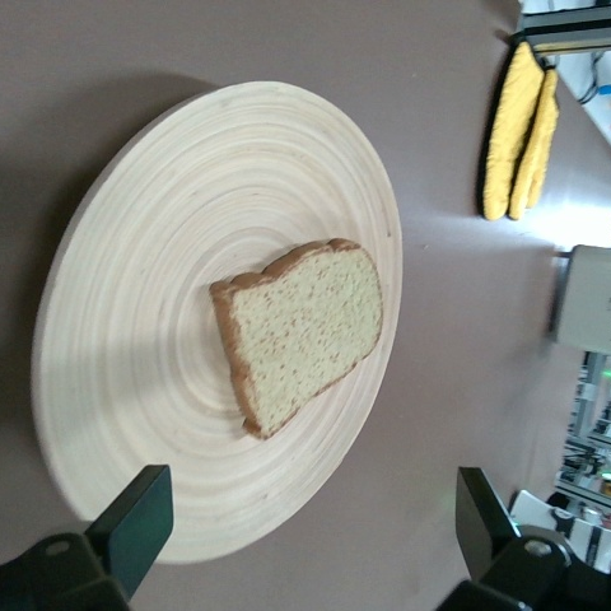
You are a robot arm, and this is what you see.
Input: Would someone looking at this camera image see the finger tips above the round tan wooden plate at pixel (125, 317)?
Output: no
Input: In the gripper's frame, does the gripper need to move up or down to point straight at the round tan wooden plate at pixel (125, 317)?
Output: up
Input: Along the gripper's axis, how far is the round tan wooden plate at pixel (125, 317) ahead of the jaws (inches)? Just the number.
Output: 3.7
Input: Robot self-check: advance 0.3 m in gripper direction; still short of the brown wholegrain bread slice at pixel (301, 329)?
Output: no
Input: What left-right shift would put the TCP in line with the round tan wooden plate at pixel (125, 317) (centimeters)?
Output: 10.3 to the left
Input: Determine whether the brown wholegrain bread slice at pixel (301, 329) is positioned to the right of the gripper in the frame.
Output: no
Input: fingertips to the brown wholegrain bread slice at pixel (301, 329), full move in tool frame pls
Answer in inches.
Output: 0.9 to the left, 1.3 up, 7.7 forward
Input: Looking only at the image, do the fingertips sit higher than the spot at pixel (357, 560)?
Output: yes
